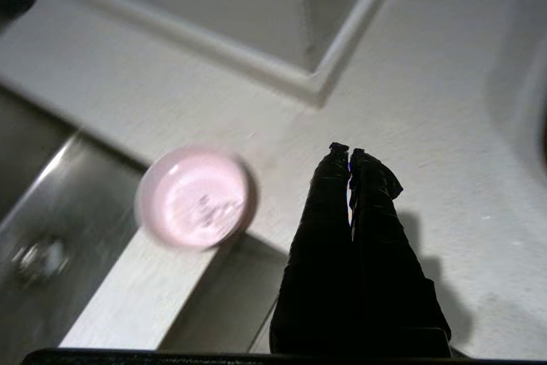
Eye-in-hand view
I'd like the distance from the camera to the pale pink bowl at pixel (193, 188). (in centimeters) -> It's 37.8 cm away.
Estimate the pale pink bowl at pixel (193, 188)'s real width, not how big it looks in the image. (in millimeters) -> That'd be about 125 mm.
